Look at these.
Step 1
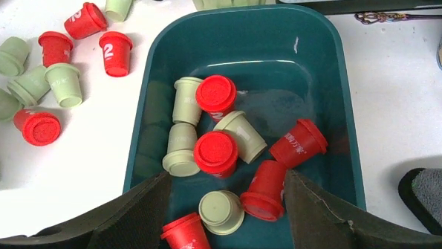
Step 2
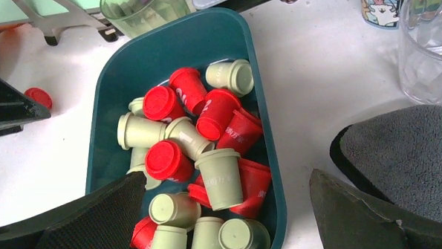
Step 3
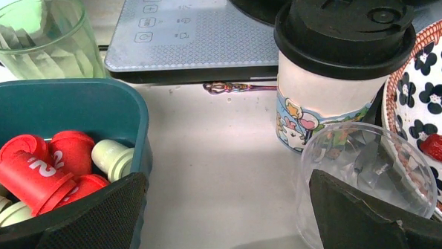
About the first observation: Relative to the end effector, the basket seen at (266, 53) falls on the right.
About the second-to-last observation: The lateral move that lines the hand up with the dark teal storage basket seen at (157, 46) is 6.7 cm left.
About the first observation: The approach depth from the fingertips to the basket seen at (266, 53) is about 18.3 cm.
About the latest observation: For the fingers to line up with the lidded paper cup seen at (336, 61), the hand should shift 6.9 cm right.
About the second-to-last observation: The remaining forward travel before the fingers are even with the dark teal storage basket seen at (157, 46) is 19.1 cm.
